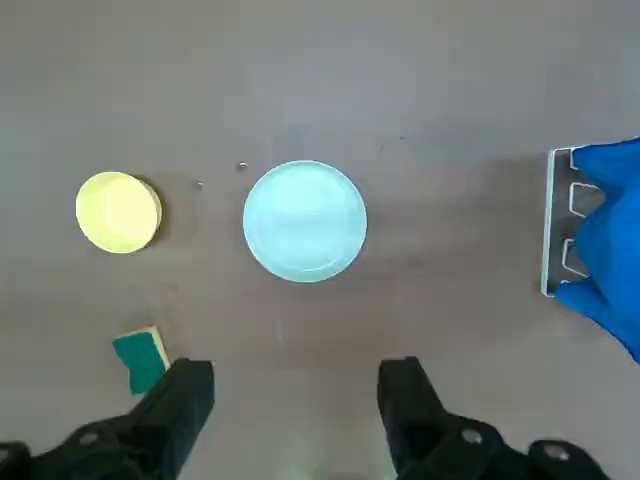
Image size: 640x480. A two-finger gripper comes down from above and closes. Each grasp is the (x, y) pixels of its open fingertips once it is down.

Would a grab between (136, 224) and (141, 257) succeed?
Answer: Yes

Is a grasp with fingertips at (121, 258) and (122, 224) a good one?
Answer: Yes

